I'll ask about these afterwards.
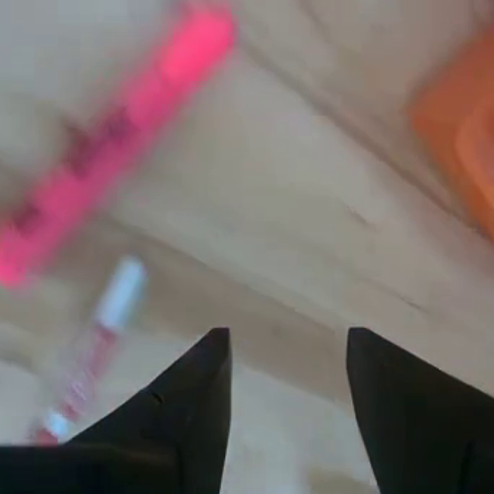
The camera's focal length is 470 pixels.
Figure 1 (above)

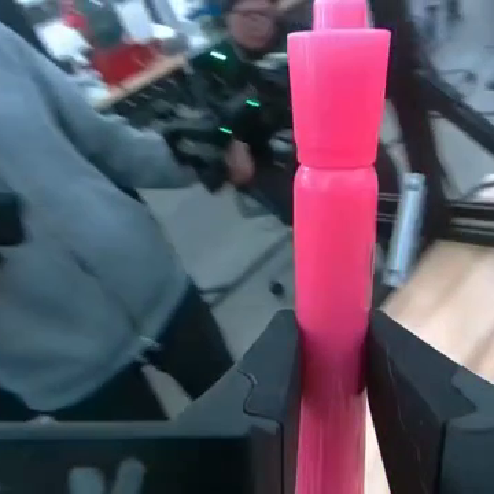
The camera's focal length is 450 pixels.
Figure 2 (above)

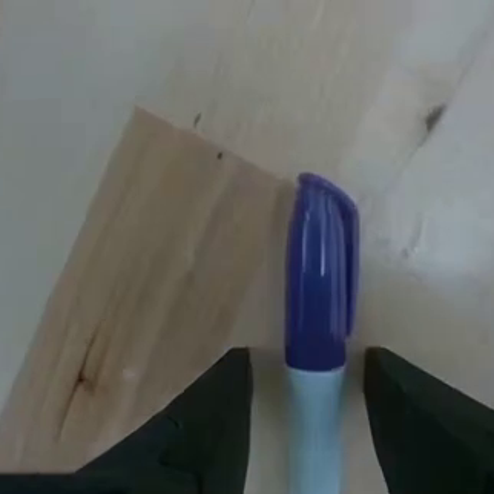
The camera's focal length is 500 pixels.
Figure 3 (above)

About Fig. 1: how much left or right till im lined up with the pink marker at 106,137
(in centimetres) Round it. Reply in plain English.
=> 6 centimetres to the left to line up with the pink marker at 106,137.
